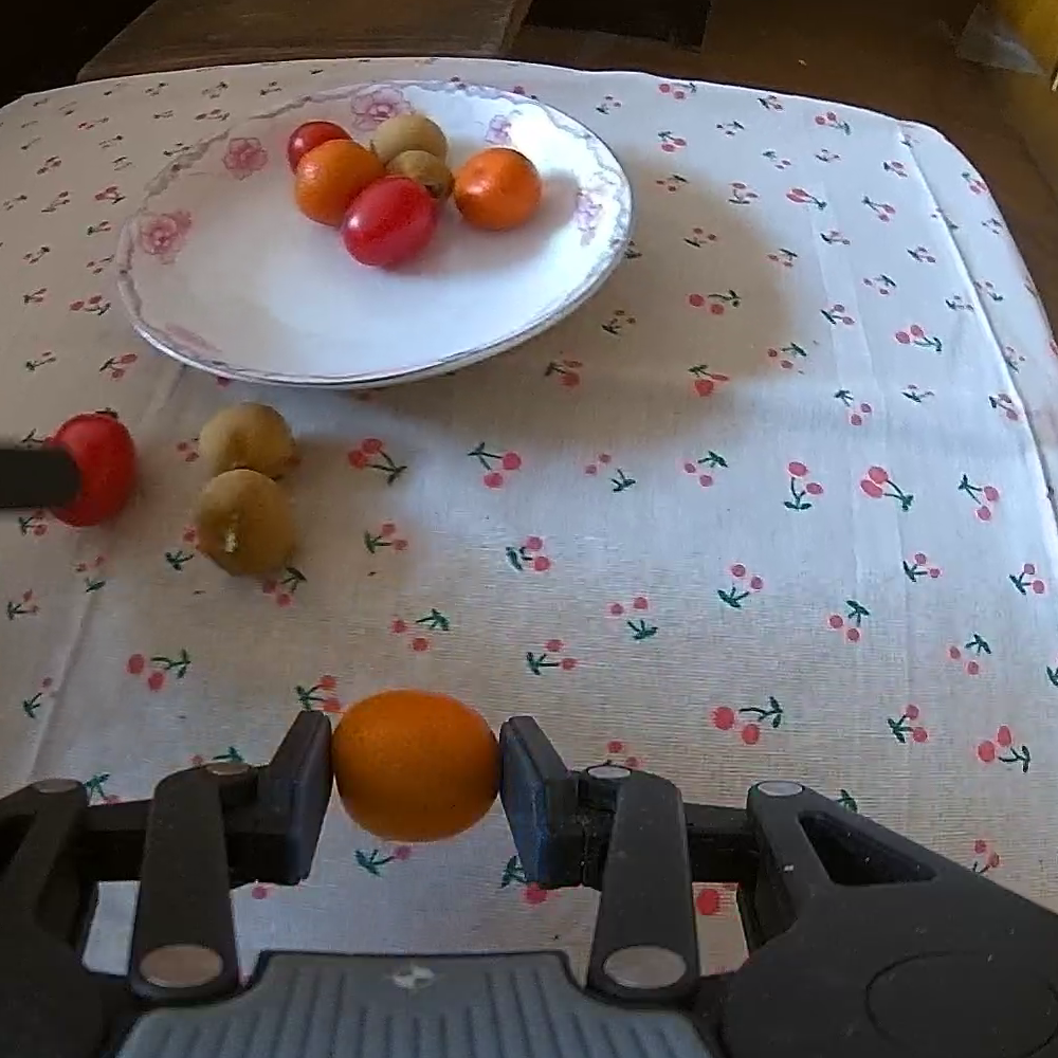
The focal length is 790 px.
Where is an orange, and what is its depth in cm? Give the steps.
Location: (416, 763)
Opposite edges: (417, 690), (417, 843)
Size in pixels = 843 - 690 = 153 px
Actual size ~ 2.7 cm
Depth = focal length * actual size / size in pixels = 790 * 2.7 / 153 = 13.9 cm
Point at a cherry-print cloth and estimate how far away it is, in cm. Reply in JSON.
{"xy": [722, 502], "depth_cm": 22.1}
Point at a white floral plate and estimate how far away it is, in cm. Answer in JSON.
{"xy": [297, 323], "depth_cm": 26.8}
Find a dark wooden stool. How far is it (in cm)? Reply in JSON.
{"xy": [318, 16], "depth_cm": 41.5}
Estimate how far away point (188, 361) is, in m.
0.223
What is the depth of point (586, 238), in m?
0.256
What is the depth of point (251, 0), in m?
0.442
